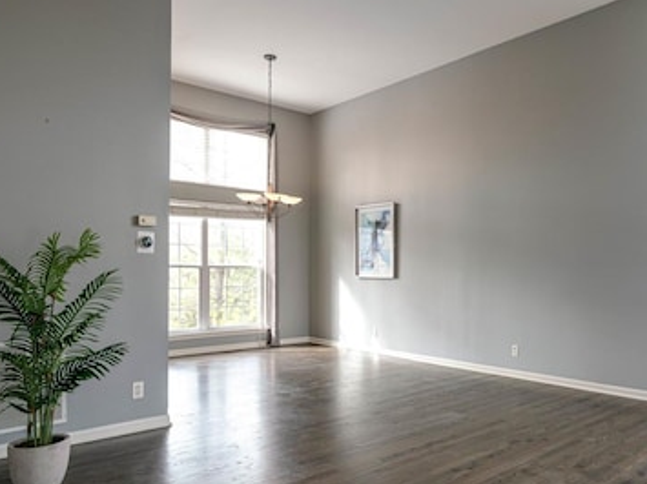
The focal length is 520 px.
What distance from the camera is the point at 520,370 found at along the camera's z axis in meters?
5.34

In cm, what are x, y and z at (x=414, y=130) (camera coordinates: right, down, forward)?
(127, -150, 697)

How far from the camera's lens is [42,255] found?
146 inches

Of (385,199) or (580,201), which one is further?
(385,199)

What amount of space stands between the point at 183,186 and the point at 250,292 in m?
1.82

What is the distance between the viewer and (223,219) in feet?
26.3

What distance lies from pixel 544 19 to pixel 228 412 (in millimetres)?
4873

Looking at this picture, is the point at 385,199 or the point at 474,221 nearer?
the point at 474,221

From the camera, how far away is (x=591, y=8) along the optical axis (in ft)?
15.9

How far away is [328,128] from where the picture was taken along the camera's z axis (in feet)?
28.0

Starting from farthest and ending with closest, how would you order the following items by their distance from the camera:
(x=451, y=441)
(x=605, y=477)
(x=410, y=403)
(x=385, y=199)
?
1. (x=385, y=199)
2. (x=410, y=403)
3. (x=451, y=441)
4. (x=605, y=477)

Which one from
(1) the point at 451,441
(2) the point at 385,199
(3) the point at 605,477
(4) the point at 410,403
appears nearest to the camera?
(3) the point at 605,477

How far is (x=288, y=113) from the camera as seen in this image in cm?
873

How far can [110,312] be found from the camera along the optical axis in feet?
12.9

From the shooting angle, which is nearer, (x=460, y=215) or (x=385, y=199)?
(x=460, y=215)

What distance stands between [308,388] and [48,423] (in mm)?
2585

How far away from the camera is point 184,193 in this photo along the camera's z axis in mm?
7684

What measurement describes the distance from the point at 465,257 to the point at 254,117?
4.10 metres

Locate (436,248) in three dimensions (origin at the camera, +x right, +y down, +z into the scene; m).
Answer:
(1.49, 0.09, 6.56)

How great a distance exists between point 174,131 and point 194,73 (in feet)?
2.82

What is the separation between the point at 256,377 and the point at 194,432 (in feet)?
6.33

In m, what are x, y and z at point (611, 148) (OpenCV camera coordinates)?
(2.76, -0.90, 4.62)

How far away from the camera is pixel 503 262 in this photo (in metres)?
5.61
